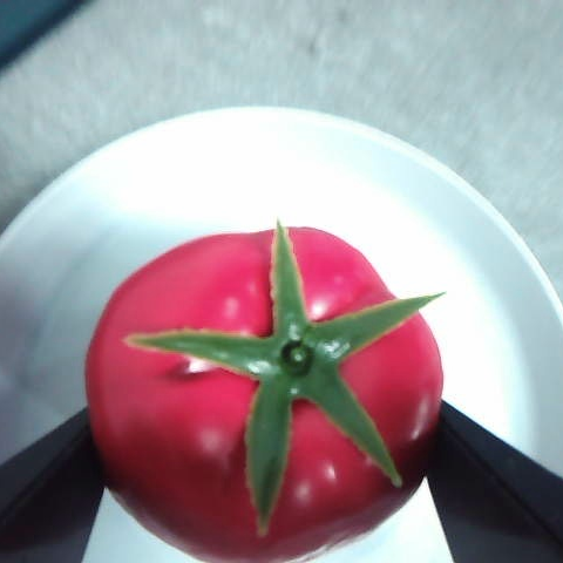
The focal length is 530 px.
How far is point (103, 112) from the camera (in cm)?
19.3
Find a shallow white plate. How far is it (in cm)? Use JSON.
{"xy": [236, 176], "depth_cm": 18.8}
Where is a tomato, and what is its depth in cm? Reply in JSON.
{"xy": [259, 399], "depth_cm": 10.4}
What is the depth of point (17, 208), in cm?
17.6
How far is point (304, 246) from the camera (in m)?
0.123
